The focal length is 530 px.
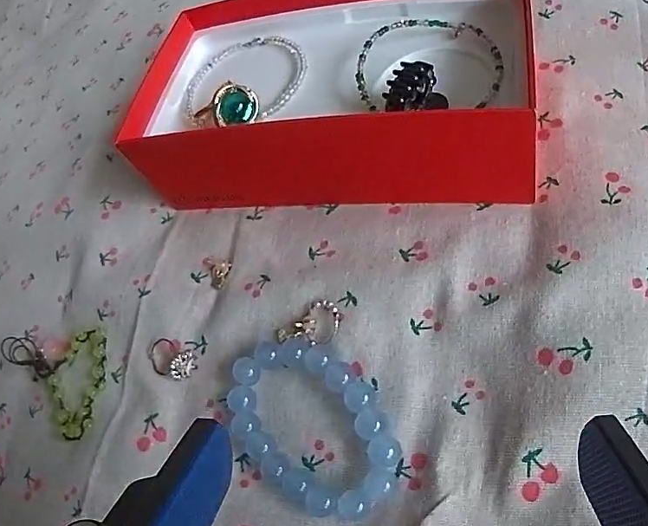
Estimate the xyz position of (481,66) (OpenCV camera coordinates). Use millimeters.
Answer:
(62, -81, 200)

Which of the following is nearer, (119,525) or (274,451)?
(119,525)

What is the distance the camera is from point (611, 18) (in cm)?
22.7

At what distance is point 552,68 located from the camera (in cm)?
23.2

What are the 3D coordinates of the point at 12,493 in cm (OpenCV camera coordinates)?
(-16.0, 11.0, 21.6)

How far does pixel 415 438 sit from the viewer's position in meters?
0.176

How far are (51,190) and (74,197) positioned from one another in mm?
29

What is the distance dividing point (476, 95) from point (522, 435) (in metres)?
0.129

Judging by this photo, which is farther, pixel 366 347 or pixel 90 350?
pixel 90 350

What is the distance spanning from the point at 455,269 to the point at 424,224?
26 millimetres

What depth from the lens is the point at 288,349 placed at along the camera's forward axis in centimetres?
20.6

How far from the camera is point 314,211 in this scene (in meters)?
0.239

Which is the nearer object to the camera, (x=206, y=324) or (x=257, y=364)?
(x=257, y=364)

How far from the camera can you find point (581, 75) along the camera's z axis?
0.732ft

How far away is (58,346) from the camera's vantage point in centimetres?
25.0

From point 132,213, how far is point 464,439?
200 millimetres

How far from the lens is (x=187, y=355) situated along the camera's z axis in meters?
0.224

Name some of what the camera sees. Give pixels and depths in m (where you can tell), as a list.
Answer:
- blue bead bracelet (312,437)
- red box (335,158): 0.206 m
